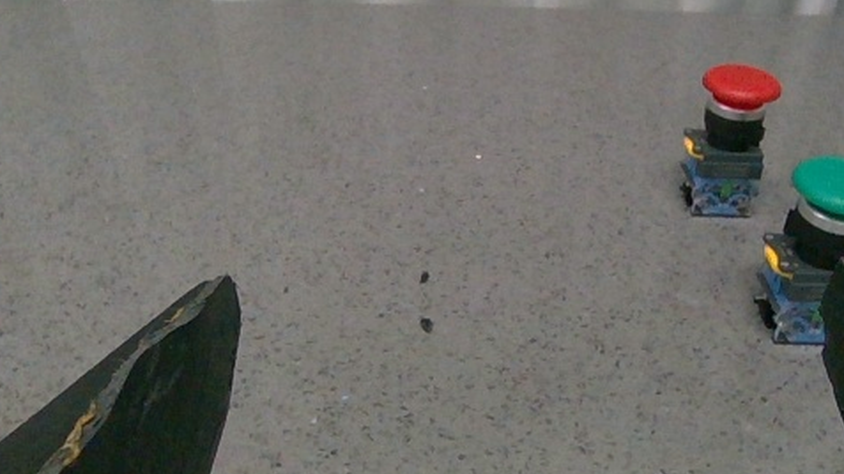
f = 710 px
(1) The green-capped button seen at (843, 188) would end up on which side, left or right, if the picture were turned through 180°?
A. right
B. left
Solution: B
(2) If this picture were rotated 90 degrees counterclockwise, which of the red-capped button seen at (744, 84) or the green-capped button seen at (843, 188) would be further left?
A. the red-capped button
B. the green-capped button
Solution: A
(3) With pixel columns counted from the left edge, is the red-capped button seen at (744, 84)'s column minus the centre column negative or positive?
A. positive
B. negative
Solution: A
